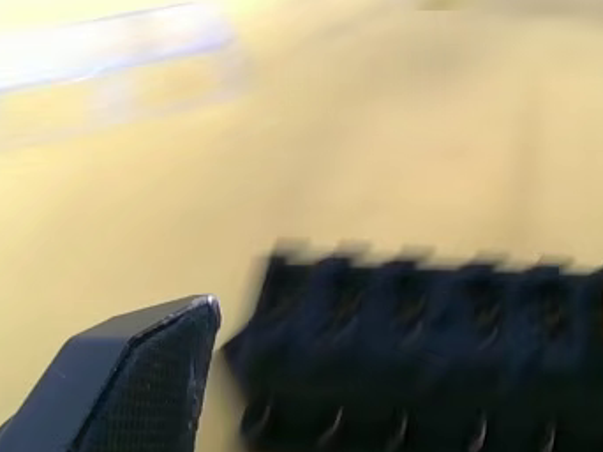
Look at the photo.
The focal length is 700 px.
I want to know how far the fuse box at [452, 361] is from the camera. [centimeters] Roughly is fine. The fuse box at [452, 361] sits about 15 cm away.
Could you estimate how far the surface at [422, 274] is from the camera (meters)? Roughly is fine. 0.17 m.
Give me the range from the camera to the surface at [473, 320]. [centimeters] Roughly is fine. It's 15 cm away.
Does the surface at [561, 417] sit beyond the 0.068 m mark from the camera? yes
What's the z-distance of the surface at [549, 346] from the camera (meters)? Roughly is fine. That's 0.14 m.
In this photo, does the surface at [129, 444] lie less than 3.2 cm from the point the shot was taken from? no
